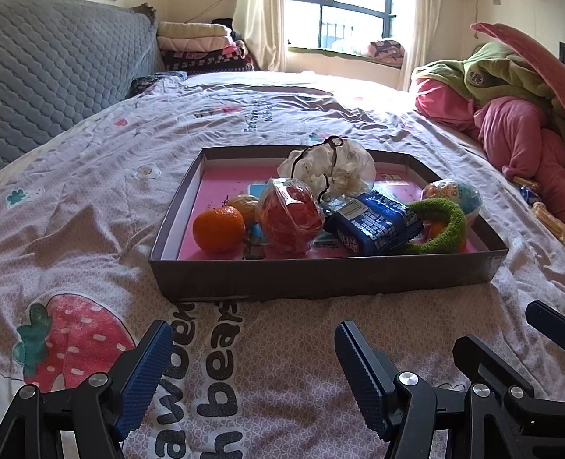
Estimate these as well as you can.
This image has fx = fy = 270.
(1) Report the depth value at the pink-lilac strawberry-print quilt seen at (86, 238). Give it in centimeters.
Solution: 21.9
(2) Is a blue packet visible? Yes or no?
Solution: Yes.
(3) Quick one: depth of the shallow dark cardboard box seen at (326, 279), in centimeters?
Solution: 17.5
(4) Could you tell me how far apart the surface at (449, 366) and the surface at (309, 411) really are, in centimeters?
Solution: 10.1
